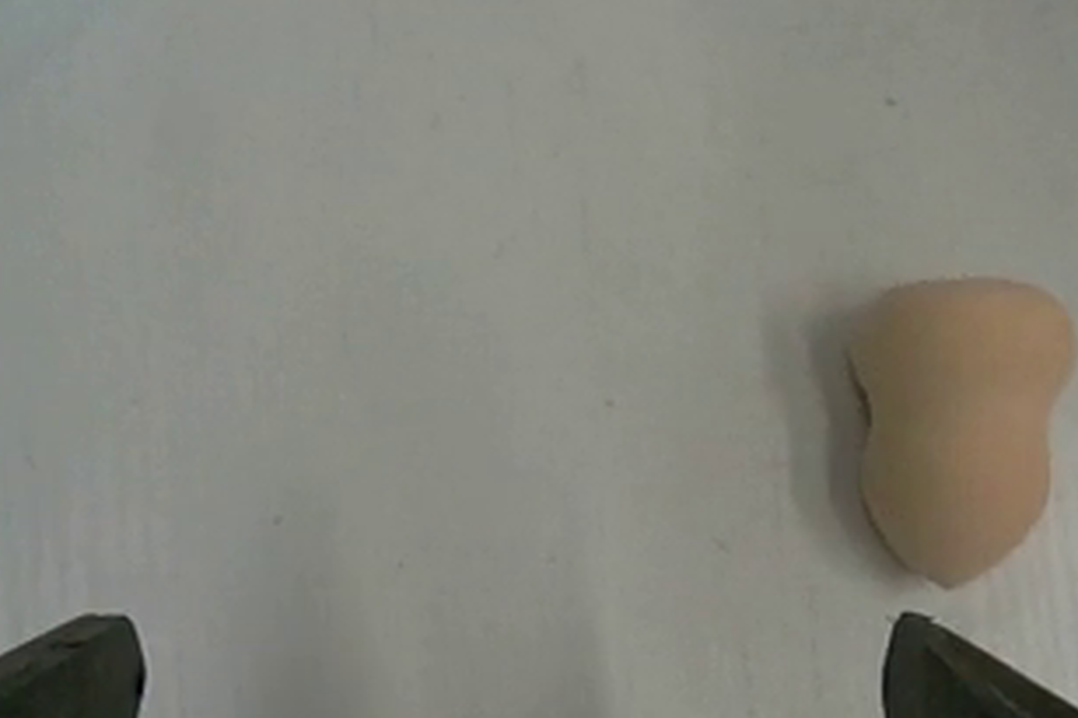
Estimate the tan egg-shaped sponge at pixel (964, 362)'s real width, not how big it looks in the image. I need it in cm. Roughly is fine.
3
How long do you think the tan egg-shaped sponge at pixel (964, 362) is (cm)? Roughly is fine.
5
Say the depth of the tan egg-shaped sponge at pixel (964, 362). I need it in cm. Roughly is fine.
24
